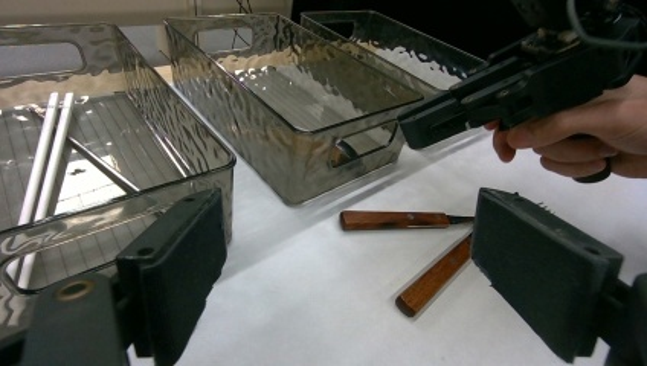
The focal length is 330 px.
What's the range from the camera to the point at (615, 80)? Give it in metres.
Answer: It's about 0.186m away.
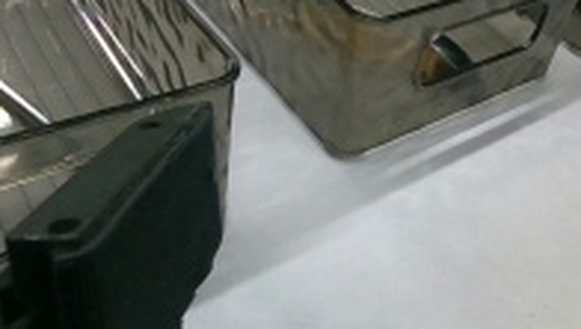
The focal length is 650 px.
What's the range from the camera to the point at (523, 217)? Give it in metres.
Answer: It's about 0.273m away.
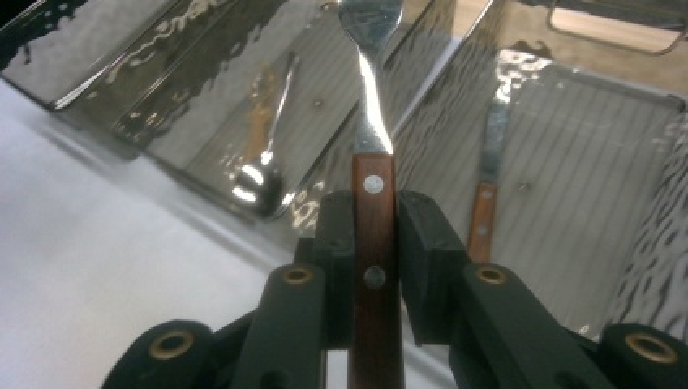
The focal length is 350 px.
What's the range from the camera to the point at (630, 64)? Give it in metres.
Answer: It's about 0.275m away.
